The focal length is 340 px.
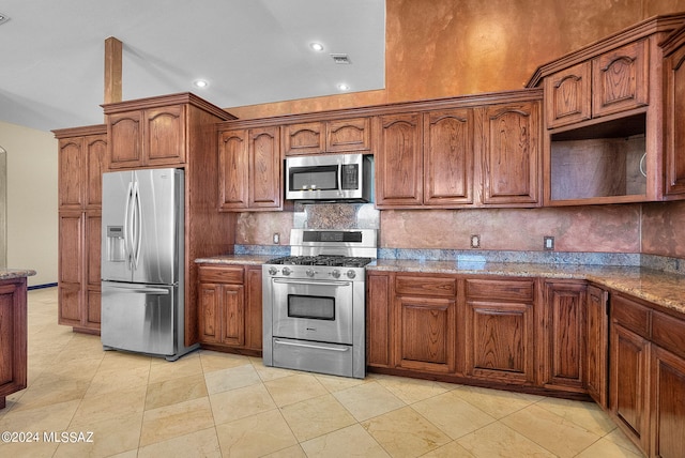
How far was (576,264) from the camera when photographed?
2.86m

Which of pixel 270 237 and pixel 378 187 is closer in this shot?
pixel 378 187

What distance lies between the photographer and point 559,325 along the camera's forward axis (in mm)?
2381

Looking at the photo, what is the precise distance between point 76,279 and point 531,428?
465 centimetres

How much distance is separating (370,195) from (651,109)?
2107mm

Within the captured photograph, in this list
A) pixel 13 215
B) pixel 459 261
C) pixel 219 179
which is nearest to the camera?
pixel 459 261

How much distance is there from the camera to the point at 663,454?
1.58 meters

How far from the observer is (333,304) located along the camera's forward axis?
2.87 meters

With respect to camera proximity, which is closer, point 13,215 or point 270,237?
point 270,237

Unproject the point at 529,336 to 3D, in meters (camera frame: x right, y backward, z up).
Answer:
(1.35, -2.46, -0.78)

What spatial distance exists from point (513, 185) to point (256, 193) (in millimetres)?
2421

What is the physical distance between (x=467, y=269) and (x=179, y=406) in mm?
2292

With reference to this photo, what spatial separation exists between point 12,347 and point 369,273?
2.52 m

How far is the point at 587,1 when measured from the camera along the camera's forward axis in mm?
2920

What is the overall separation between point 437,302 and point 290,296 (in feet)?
4.07

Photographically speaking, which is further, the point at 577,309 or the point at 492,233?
the point at 492,233

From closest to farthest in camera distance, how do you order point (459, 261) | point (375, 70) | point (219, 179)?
point (459, 261) < point (219, 179) < point (375, 70)

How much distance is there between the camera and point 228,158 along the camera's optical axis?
3.63 m

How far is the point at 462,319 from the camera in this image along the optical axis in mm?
2592

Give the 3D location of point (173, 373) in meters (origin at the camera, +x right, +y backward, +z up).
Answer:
(-1.42, -2.88, -1.23)

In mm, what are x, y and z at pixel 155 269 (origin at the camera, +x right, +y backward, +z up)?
(-1758, -3207, -378)

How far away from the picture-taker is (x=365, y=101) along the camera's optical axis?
372cm

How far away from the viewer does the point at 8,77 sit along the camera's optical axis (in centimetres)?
462
